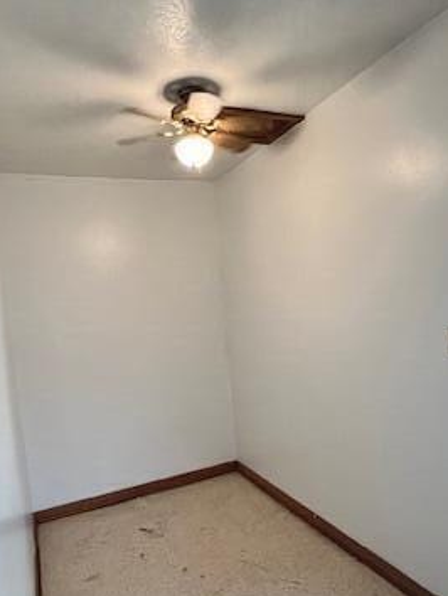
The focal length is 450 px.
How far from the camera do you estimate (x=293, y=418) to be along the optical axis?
2.74 metres

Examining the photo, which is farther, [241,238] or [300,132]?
[241,238]

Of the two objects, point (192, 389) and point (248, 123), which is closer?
point (248, 123)

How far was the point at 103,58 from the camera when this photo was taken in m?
1.78

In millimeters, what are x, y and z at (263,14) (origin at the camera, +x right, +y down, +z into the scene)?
(132, -922, 1620)

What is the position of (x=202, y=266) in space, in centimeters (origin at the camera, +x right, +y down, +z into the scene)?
(-16, -21, 346)

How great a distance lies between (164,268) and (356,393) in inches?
66.9

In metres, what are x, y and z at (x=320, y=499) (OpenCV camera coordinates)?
(0.56, 1.17, 2.50)

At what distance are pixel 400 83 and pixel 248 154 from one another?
1.20m

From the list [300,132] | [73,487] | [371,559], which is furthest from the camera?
[73,487]

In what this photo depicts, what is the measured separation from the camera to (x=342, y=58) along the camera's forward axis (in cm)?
194

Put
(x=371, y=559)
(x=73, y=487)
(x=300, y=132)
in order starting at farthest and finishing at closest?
1. (x=73, y=487)
2. (x=300, y=132)
3. (x=371, y=559)

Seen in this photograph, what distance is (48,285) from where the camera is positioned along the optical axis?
299 centimetres

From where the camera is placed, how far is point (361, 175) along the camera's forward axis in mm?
2105

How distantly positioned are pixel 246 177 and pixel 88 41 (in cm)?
150

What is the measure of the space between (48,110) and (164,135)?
1.76ft

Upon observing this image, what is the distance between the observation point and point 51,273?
300 centimetres

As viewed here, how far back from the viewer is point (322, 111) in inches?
91.6

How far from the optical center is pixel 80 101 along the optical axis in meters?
2.10

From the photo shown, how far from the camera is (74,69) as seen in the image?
6.04ft

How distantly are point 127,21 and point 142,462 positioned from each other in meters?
2.67

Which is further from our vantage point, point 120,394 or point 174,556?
point 120,394

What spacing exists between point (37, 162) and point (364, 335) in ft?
6.92
